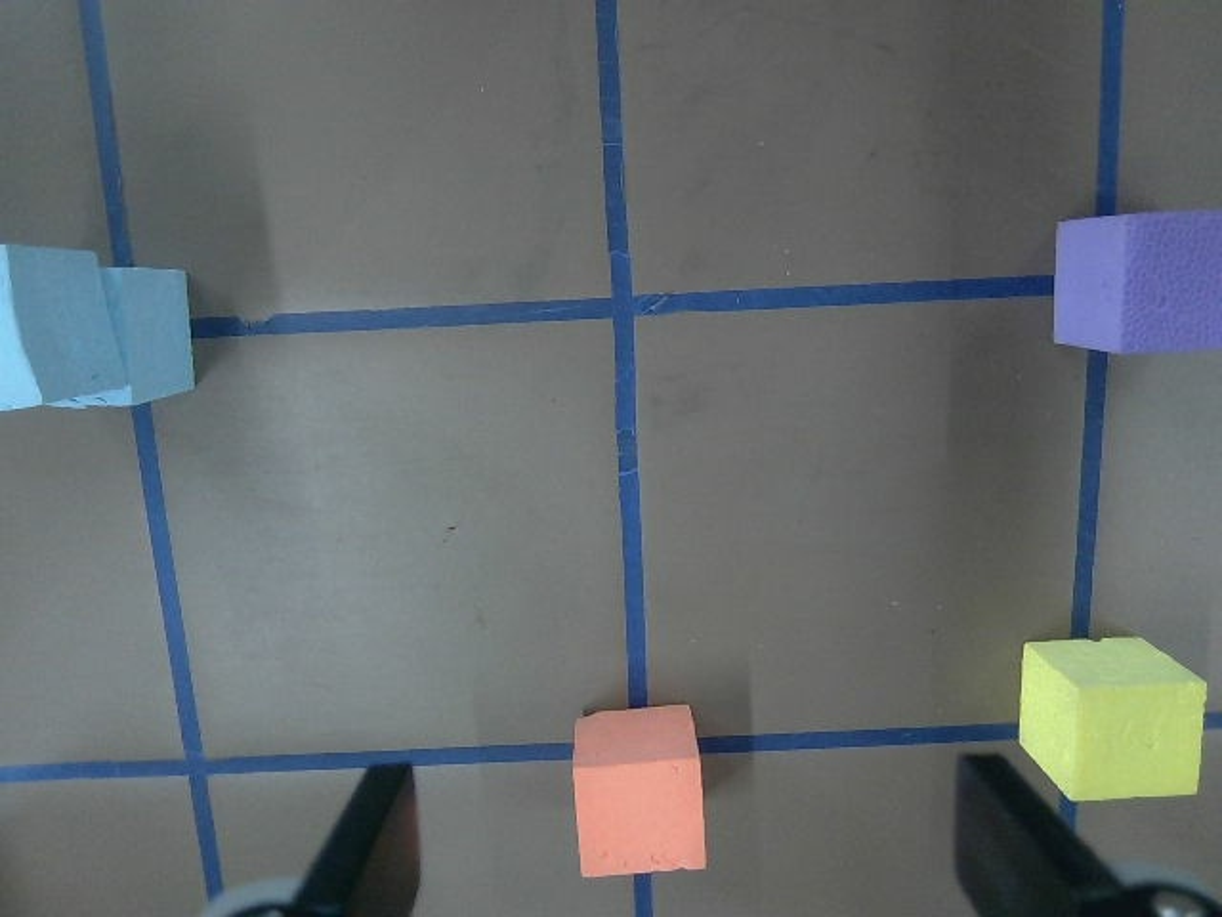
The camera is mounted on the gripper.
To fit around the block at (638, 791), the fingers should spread six centimetres.
